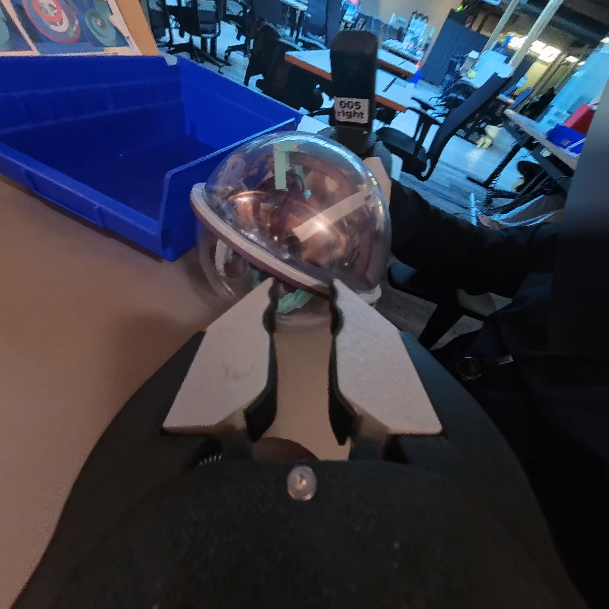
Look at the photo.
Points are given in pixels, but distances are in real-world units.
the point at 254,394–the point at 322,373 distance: 17.6 centimeters.
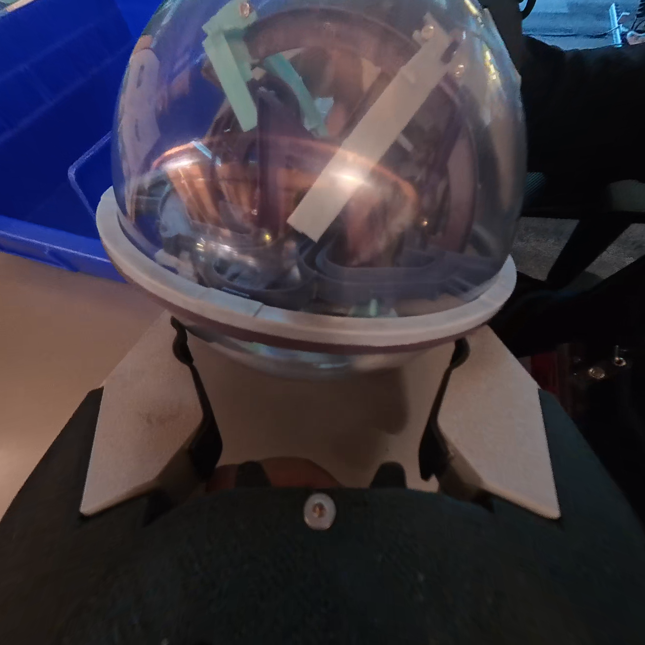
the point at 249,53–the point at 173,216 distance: 4.2 centimeters.
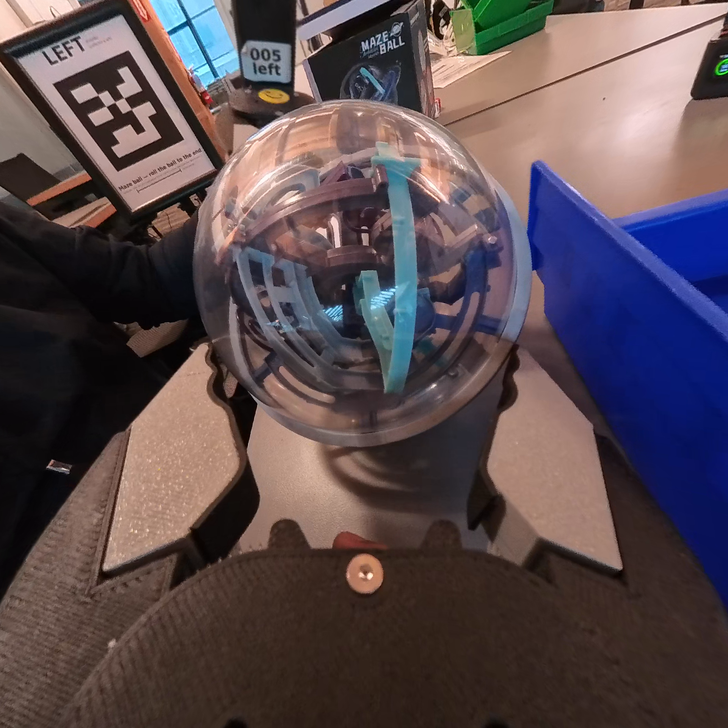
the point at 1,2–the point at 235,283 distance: 642.4 centimeters.
